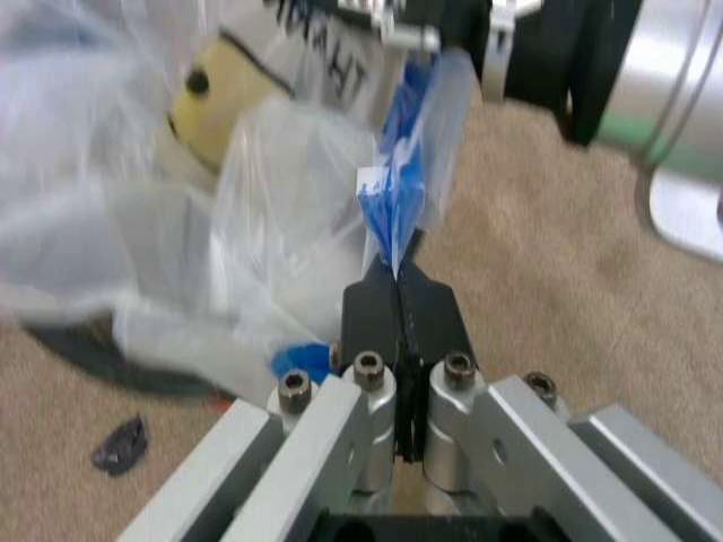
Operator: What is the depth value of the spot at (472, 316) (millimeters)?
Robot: Judging by eye, the spot at (472, 316) is 590 millimetres from the camera.
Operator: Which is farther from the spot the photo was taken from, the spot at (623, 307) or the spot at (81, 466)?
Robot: Of the spot at (623, 307) and the spot at (81, 466), the more remote from the camera is the spot at (623, 307).
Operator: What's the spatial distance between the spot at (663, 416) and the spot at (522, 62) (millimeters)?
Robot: The segment joining the spot at (663, 416) and the spot at (522, 62) has a length of 590 millimetres.
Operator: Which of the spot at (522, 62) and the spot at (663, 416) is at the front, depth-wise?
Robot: Depth-wise, of the spot at (522, 62) and the spot at (663, 416), the nearer is the spot at (522, 62).
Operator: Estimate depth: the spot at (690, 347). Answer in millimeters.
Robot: In camera coordinates, the spot at (690, 347) has a depth of 618 millimetres.
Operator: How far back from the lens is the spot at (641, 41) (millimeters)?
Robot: The camera sees the spot at (641, 41) at a depth of 168 millimetres.
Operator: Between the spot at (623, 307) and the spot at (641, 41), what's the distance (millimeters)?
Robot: The actual distance between the spot at (623, 307) and the spot at (641, 41) is close to 583 millimetres.
